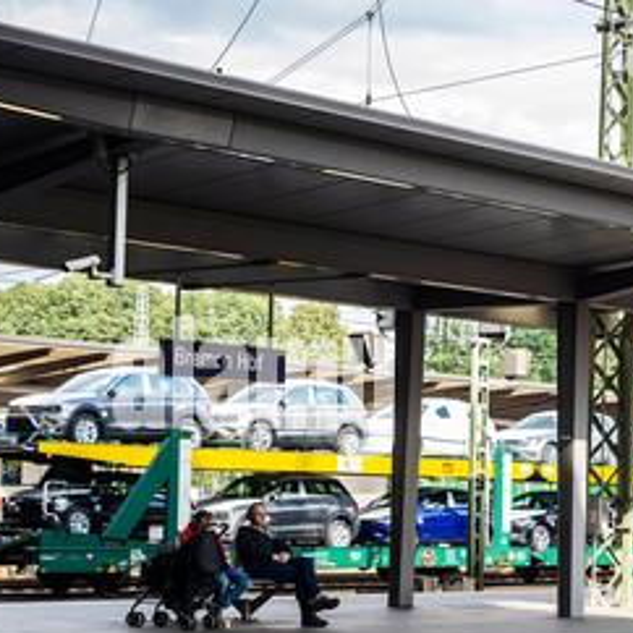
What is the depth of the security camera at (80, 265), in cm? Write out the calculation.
Edges: (64, 267), (101, 260)
Real span ~ 28.5 cm
Apparent span = sqrt((101 - 64)**2 + (267 - 260)**2) = 38 px
Focal length ~ 1650 px
Distance = focal length * real span / apparent span = 1650 * 28.5 / 38 = 1237.5 cm
